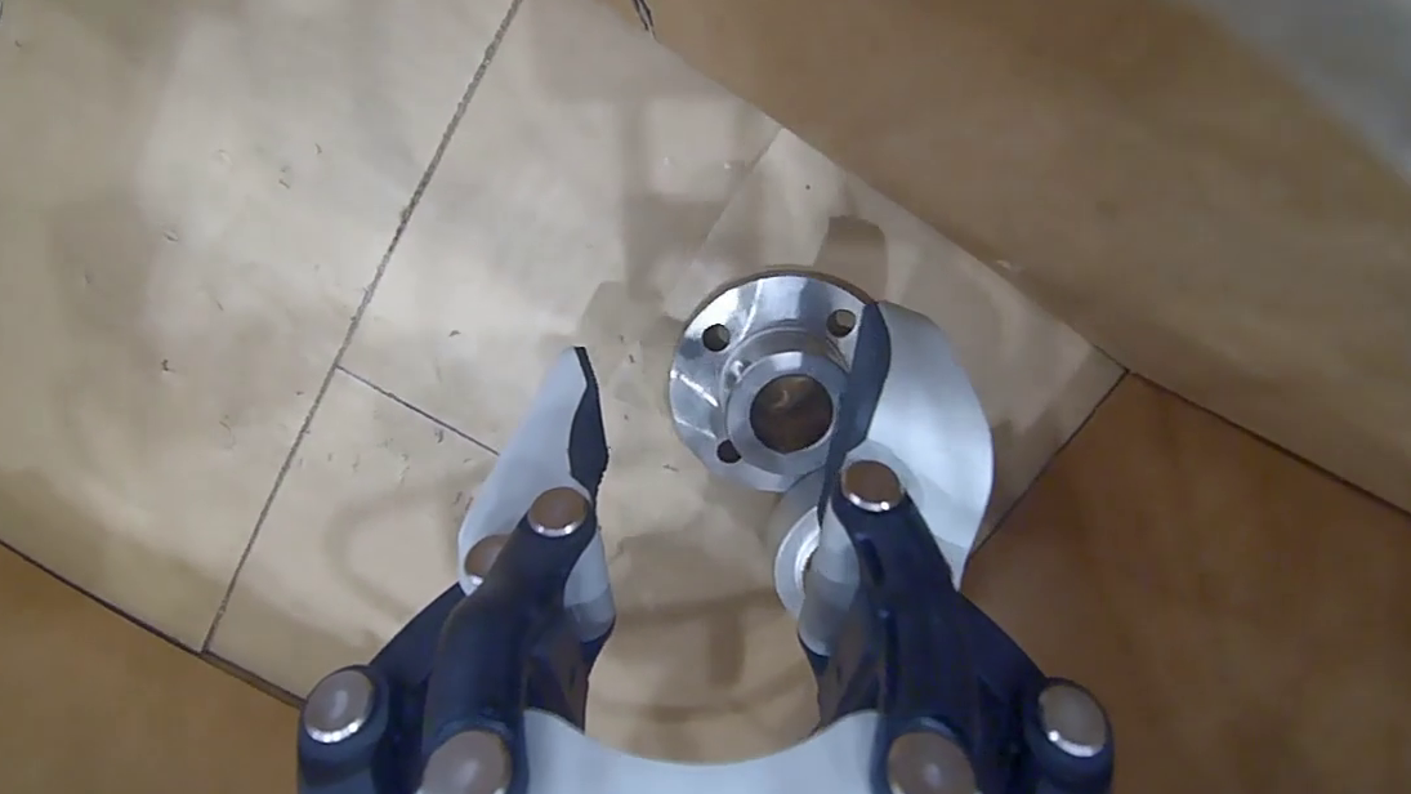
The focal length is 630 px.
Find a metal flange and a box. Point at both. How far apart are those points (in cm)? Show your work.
Metal flange: pixel (766, 407), depth ~ 15.6 cm
Box: pixel (244, 161), depth ~ 14.4 cm
Gap in the image plane ~ 13.7 cm
Depth gap = 15.6 - 14.4 = 1.2 cm
Distance = sqrt(gap in the image plane**2 + depth gap**2) = sqrt(13.7**2 + 1.2**2) = 13.8 cm
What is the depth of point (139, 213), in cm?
14.7
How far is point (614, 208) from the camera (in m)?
0.148
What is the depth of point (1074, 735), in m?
0.067
